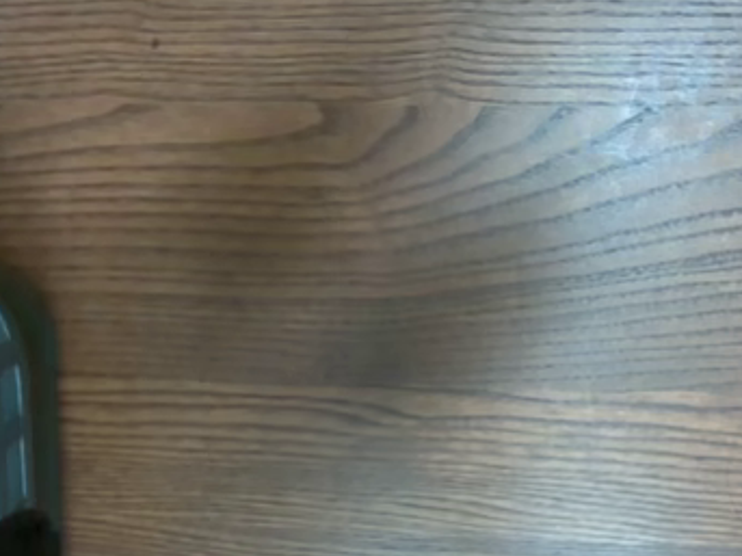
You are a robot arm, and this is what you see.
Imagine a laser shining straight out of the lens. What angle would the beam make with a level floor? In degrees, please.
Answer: 77 degrees
